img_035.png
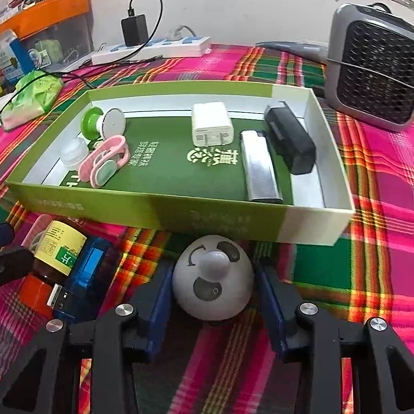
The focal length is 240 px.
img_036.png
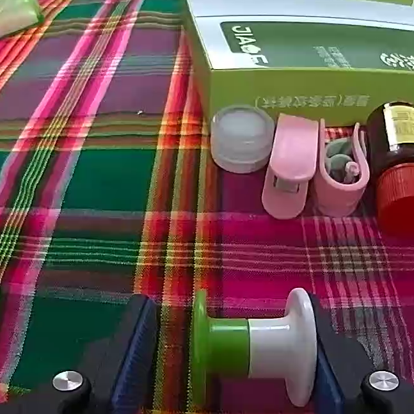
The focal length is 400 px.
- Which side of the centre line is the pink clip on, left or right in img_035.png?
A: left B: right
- A
